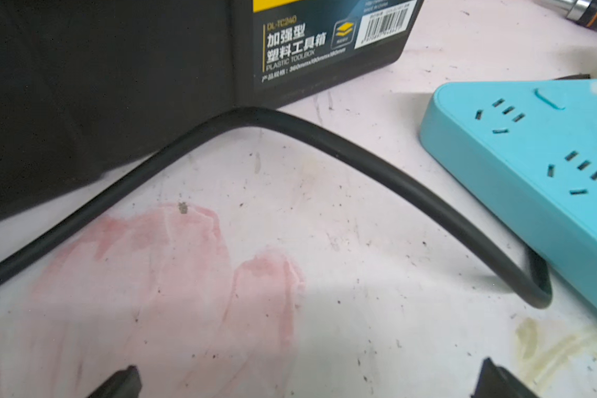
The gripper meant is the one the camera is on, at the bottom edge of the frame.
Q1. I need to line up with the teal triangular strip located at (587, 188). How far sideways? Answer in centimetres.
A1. Right 12.3 centimetres

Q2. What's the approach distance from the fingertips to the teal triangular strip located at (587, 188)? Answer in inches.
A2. 3.0 inches

